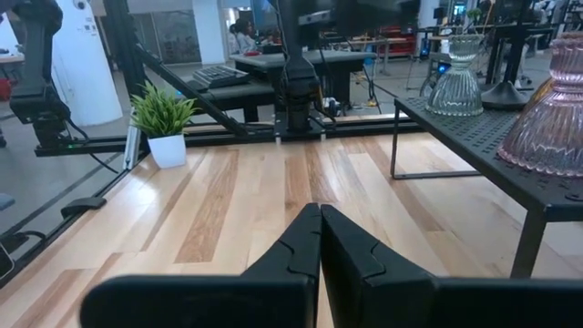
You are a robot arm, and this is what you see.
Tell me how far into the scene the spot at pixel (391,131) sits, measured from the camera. About 710 mm.
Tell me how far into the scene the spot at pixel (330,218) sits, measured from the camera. About 88 mm.
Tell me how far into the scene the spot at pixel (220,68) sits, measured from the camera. About 1273 mm.
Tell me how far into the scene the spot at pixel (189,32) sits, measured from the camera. About 3772 mm.
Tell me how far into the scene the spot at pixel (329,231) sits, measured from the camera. About 83 mm.
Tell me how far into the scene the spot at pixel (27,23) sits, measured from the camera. About 628 mm.
